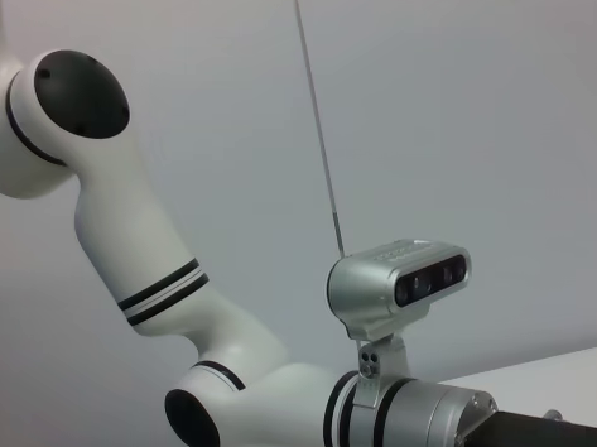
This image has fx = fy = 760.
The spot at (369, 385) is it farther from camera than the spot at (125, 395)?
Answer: no
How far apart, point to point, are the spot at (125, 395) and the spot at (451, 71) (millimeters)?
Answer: About 534 mm.
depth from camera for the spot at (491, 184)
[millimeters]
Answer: The camera is 928 mm from the spot at (491, 184).
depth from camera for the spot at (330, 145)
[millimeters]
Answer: I'd say 903 mm.
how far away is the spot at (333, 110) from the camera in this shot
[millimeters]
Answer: Depth: 900 mm.
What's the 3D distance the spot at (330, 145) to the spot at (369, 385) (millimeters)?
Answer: About 464 mm apart.
